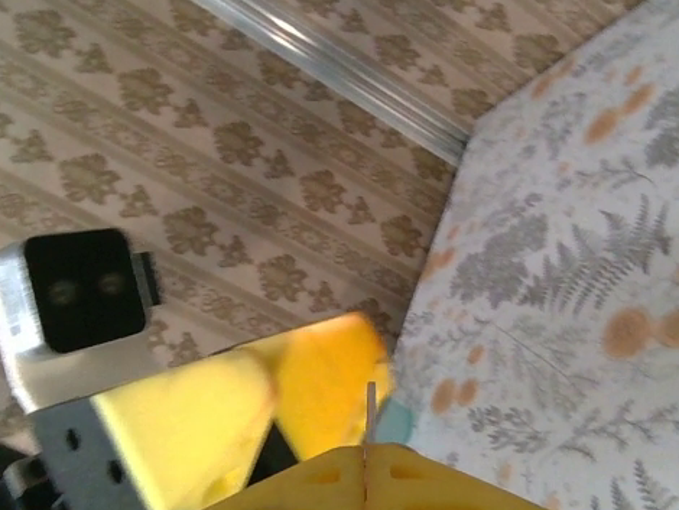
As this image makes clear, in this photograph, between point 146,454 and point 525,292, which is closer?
point 146,454

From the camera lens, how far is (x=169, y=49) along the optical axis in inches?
30.42

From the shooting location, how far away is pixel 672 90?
0.465m

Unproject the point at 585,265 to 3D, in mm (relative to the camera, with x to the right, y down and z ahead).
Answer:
(204, 8, 459)

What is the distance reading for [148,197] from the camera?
721 millimetres

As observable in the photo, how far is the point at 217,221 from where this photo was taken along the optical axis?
29.46 inches

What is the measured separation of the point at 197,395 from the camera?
0.129 meters

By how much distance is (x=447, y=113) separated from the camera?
87.2cm

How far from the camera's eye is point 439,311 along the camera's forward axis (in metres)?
0.652

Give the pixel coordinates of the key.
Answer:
[372,408]

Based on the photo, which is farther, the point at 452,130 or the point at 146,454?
the point at 452,130

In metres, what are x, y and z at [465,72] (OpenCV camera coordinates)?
(0.177, -0.254, 0.783)

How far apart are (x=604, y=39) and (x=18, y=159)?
26.99 inches

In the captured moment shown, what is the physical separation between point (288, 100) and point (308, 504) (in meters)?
0.798

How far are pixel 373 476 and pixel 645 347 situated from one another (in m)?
0.350

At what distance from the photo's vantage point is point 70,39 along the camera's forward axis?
2.383ft

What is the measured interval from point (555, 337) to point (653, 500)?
0.521 feet

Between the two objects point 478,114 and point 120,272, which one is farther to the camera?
point 478,114
